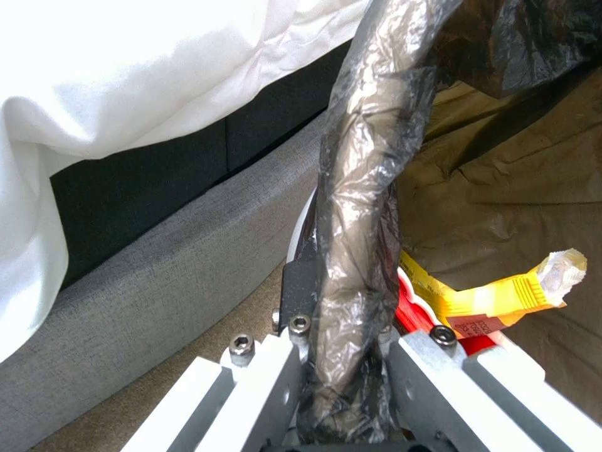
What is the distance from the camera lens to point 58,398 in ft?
1.160

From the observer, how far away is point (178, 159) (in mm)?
330

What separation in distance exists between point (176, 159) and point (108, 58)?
18.5 cm

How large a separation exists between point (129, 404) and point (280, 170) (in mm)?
325

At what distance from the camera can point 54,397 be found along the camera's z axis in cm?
34.9

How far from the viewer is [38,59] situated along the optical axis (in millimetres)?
128

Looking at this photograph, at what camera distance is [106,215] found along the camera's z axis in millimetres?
294

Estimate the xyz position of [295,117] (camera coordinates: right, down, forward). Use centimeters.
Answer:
(-0.4, -12.8, 47.0)

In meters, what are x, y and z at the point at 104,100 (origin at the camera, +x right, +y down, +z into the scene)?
(-0.097, -0.048, 0.151)

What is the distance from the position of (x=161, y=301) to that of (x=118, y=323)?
4.8 centimetres

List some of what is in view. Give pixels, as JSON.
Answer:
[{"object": "crumpled yellow wrapper", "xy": [501, 294]}]

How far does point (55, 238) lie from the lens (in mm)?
182

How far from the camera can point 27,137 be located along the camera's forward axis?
139 mm

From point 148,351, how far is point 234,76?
31.1 cm

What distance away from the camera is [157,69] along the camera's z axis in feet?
0.552

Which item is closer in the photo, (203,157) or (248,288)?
(203,157)

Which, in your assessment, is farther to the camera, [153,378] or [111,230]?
[153,378]

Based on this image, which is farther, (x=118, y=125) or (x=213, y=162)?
(x=213, y=162)
